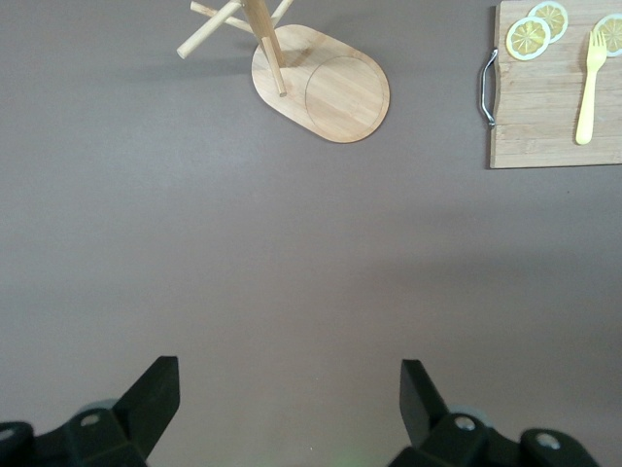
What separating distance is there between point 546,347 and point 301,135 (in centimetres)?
54.8

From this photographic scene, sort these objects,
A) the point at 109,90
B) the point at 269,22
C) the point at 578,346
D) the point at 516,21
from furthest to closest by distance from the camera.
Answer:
the point at 578,346
the point at 109,90
the point at 516,21
the point at 269,22

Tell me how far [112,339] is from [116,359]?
3.9 centimetres

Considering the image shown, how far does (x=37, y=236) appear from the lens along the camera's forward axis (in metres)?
0.630

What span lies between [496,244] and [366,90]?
1.062 ft

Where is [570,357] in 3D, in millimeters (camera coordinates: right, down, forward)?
(442, 207, 644)

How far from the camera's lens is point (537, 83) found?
558 millimetres

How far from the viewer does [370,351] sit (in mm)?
650

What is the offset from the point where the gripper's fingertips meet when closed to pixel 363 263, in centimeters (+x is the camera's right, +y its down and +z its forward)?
(9.3, -2.0, 46.1)

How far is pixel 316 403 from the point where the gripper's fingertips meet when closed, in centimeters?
55.5

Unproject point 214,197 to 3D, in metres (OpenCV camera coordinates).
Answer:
(-0.162, -0.065, 0.614)

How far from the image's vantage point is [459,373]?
0.653 meters

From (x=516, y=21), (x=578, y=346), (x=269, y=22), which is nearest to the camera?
(x=269, y=22)

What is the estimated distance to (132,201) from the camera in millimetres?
618

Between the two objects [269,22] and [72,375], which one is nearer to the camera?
[269,22]

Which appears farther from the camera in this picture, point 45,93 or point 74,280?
point 74,280

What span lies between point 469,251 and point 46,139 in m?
0.714

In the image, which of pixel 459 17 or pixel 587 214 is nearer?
pixel 459 17

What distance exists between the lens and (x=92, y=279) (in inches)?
25.21

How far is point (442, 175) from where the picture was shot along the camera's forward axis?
600 mm

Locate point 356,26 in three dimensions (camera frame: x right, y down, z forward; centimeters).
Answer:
(6.4, -31.9, 56.7)

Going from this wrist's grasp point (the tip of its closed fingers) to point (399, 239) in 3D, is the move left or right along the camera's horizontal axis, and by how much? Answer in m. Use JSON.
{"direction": "right", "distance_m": 0.151}

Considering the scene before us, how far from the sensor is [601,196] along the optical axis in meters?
0.599

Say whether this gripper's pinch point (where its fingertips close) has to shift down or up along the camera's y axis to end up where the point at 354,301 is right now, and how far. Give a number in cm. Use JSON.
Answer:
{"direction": "down", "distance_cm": 4.5}

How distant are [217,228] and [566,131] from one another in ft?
1.855

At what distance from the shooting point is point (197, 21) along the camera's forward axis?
57.1cm

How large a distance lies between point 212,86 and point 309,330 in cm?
42.7
